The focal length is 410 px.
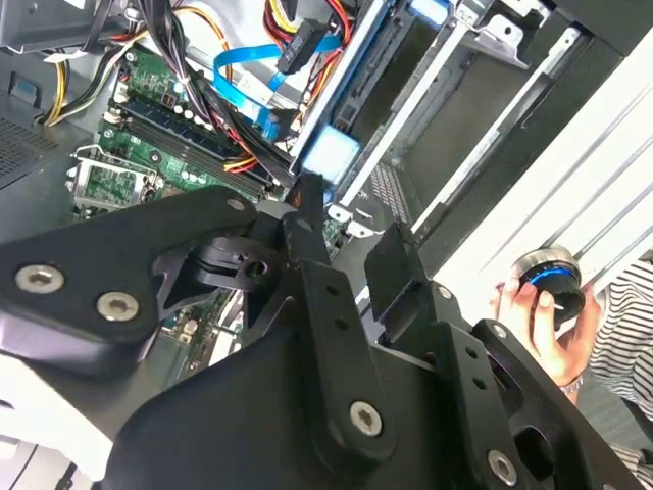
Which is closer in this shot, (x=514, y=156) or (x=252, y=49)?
(x=514, y=156)

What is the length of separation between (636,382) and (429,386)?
0.830 metres

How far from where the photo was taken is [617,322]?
697 mm

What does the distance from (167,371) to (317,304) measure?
0.377 m

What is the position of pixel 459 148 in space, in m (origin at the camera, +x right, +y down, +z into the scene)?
(0.090, -0.063, 0.269)

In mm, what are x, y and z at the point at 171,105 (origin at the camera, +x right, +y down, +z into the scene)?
(-126, -114, 334)

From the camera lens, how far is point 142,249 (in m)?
0.077

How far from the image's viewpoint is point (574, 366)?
44.5 cm

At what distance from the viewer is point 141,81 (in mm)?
332

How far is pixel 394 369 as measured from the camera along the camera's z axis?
8.4cm

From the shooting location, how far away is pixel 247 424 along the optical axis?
0.060m

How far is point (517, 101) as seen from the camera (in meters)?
0.189

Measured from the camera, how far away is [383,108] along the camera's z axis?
0.682ft

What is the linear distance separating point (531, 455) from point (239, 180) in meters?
0.321

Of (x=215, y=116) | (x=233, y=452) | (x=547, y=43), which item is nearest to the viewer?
(x=233, y=452)

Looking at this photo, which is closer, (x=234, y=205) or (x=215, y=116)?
(x=234, y=205)

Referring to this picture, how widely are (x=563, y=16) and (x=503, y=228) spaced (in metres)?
0.274

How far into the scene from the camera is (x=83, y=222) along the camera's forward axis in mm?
76

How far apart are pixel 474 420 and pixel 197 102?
0.273 m

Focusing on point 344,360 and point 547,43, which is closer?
point 344,360

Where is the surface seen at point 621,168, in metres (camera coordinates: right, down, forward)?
(0.282, -0.070, 0.380)

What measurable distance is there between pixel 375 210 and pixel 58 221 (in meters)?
0.311

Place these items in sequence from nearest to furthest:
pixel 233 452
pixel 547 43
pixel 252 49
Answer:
pixel 233 452
pixel 547 43
pixel 252 49
